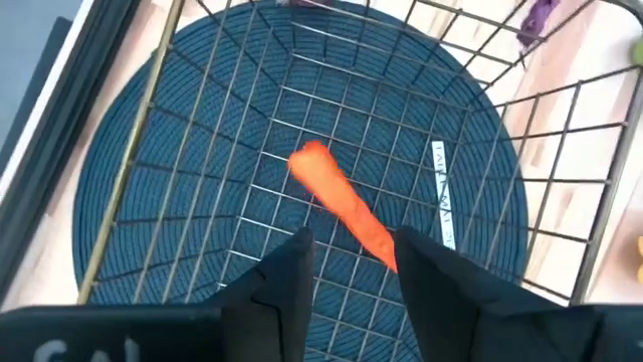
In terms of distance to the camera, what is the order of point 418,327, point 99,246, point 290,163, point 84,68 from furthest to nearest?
1. point 84,68
2. point 290,163
3. point 99,246
4. point 418,327

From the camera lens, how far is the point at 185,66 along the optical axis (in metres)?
0.271

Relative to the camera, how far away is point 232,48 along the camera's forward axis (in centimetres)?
27.2

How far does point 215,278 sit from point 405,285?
21.4cm

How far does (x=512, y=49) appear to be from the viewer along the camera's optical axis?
0.895ft

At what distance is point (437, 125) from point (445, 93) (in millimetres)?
28

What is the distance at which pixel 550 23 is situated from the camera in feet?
0.894

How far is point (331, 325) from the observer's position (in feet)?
0.881

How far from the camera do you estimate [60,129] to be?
26.2 cm

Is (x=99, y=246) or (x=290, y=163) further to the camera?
(x=290, y=163)

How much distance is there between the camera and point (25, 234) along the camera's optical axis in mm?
270

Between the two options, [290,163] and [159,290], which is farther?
[159,290]

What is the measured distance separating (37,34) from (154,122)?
0.380ft

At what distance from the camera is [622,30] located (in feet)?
0.893

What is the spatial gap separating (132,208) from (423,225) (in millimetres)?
244

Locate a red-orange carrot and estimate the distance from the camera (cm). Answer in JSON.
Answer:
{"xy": [342, 202], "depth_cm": 23.8}

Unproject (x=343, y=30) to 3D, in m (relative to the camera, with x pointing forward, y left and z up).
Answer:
(0.273, -0.016, 0.129)

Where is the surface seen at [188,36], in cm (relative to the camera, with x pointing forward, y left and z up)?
(27.3, 11.5, 12.4)
